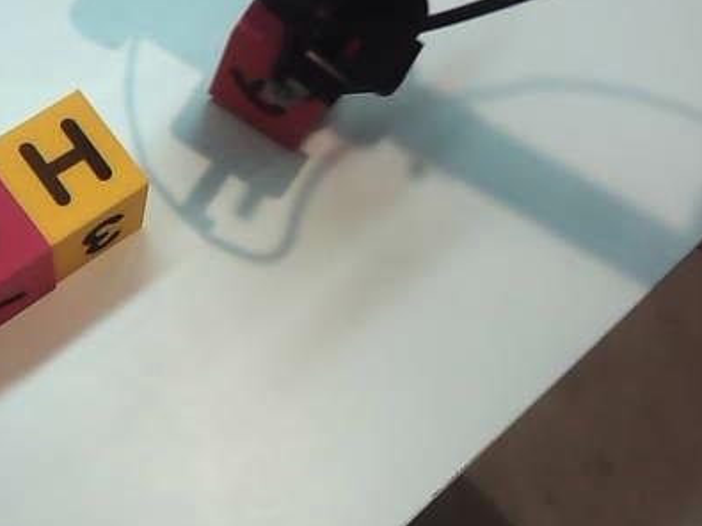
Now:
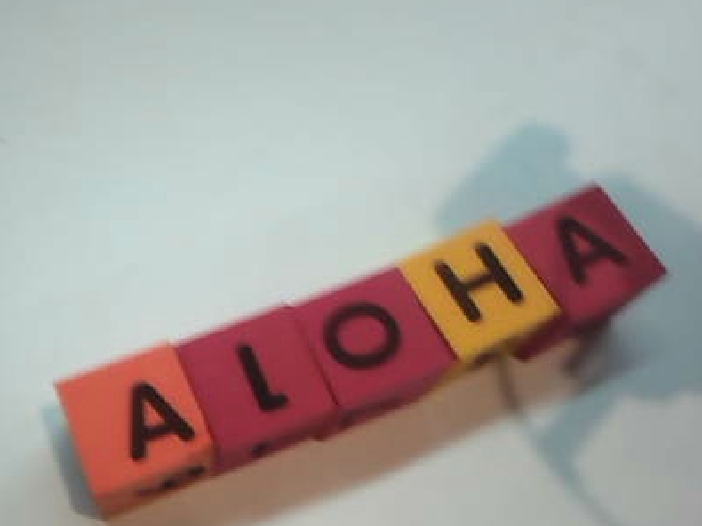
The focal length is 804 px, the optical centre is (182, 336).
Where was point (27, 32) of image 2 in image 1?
out of view
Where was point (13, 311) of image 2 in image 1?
out of view
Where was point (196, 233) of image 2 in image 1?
out of view
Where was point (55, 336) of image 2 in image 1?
out of view
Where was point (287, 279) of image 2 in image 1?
out of view
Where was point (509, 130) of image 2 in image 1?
out of view
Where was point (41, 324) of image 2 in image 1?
out of view
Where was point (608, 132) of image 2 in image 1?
out of view
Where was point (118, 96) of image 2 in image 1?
out of view
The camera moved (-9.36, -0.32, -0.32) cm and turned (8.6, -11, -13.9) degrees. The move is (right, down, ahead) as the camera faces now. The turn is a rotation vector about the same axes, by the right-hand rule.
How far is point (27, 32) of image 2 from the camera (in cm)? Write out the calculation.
In image 1: out of view, so can't triangulate
Depth by eye ≈ 44.8 cm
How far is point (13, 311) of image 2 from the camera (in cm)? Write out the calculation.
In image 1: out of view, so can't triangulate
Depth by eye ≈ 38.4 cm
